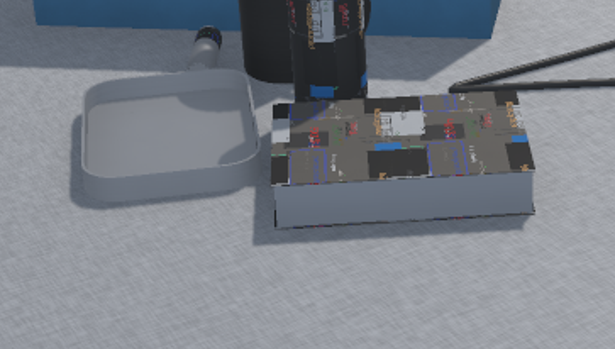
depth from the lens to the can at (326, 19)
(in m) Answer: 1.187 meters
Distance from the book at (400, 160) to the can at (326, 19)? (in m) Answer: 0.124 meters
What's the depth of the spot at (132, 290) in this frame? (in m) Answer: 1.072 meters
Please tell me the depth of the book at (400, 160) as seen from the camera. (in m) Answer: 1.127 meters
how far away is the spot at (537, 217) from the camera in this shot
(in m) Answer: 1.116 meters
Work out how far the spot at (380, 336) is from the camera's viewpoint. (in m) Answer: 1.010 meters
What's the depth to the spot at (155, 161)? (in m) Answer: 1.211 meters
